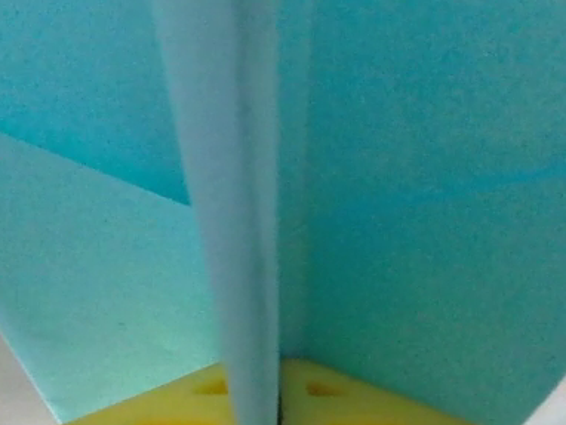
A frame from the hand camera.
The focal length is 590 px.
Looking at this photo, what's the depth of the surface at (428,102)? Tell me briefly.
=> The surface at (428,102) is at a depth of 81 millimeters.
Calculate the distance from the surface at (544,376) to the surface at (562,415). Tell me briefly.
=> distance from the surface at (544,376) to the surface at (562,415) is roughly 9 millimeters
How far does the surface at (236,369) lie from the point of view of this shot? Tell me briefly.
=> From where the picture was taken, the surface at (236,369) is about 85 millimeters away.
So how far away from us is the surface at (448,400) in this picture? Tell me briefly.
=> The camera is separated from the surface at (448,400) by 95 millimeters.
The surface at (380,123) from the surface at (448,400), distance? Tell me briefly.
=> The 3D distance between the surface at (380,123) and the surface at (448,400) comes to 46 millimeters.
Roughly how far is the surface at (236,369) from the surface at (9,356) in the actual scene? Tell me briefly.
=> The Euclidean distance from the surface at (236,369) to the surface at (9,356) measures 39 millimeters.
